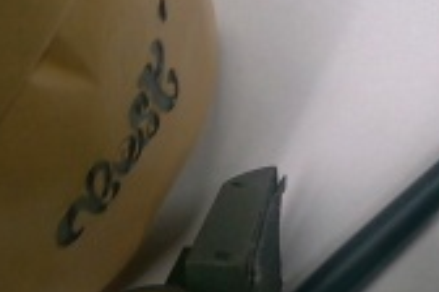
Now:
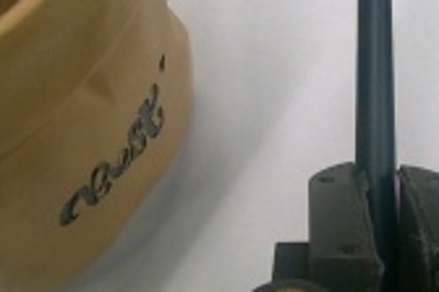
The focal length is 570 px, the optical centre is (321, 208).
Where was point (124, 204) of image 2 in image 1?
[145, 200]
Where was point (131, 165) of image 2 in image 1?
[143, 153]
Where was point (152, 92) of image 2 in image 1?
[155, 52]
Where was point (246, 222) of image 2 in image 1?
[304, 197]
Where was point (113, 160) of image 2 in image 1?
[114, 155]
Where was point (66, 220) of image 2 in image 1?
[67, 239]
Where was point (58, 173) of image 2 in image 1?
[35, 191]
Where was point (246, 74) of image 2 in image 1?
[283, 1]
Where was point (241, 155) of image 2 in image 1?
[288, 110]
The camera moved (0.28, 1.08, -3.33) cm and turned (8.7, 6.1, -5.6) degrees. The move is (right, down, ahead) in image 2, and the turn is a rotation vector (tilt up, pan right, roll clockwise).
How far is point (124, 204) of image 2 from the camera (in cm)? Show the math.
Same point in image 1: (145, 200)
Lens distortion: small
With the camera's turn undone = (145, 200) rotated by (-8.7, -6.1, 5.6) degrees = (72, 267)
Disparity in y = 267 − 204 = 63 px
Pixels from centre = 267 − 208 = 59 px
Depth = (focal length × move down − pixels from centre × move ahead) ÷ disparity = (570 × 1.08 − 59 × (-3.33)) ÷ 63 = (615.6 − (-196.47)) ÷ 63 = 812.07 ÷ 63 = 12.9 cm
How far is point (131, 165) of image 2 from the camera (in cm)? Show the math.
Same point in image 1: (143, 153)
Lens distortion: small
With the camera's turn undone = (143, 153) rotated by (-8.7, -6.1, 5.6) degrees = (77, 218)
Disparity in x = 77 − 131 = -54 px
Pixels from centre = 77 − 321 = -244 px
Depth = (focal length × move right − pixels from centre × move ahead) ÷ disparity = (570 × 0.28 − (-244) × (-3.33)) ÷ (-54) = (159.6 − 812.52) ÷ (-54) = -652.92 ÷ (-54) = 12.1 cm
